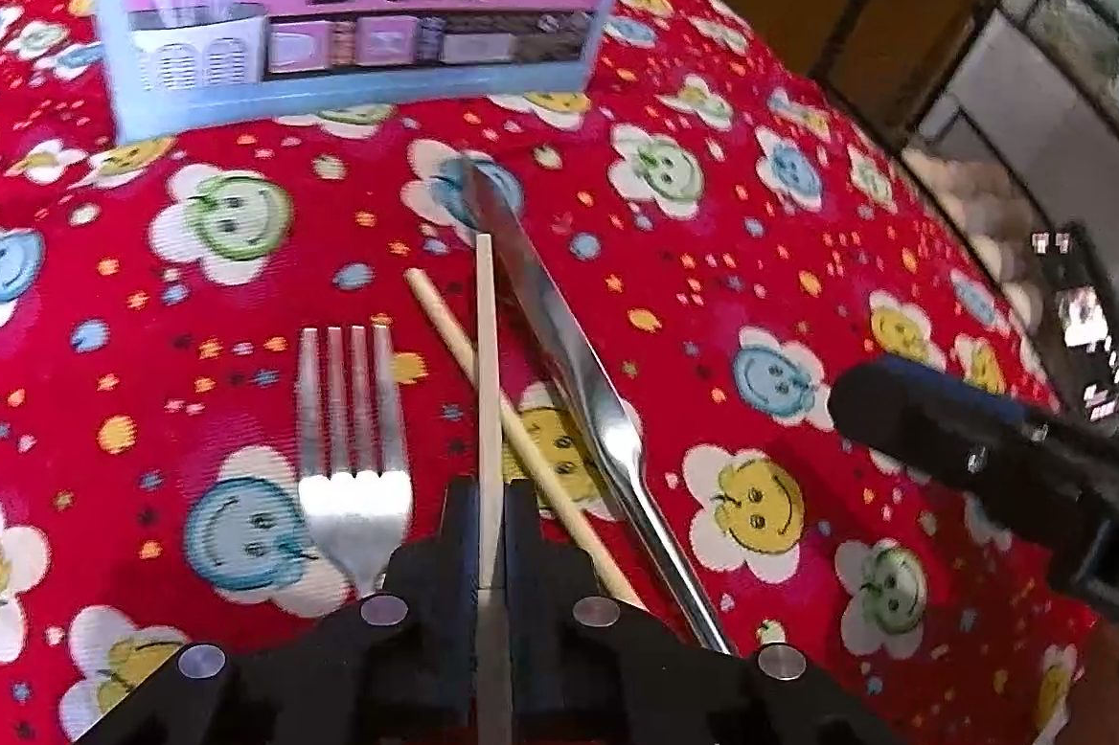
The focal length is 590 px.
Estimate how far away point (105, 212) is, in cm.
13.8
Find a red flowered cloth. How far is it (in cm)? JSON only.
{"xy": [21, 348], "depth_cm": 11.9}
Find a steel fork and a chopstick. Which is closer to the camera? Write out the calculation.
Steel fork: pixel (356, 507), depth ≈ 12.2 cm
Chopstick: pixel (437, 309), depth ≈ 14.9 cm
Comparison: 12.2 < 14.9
Closer: steel fork
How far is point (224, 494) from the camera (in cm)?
11.7
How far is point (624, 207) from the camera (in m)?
0.20
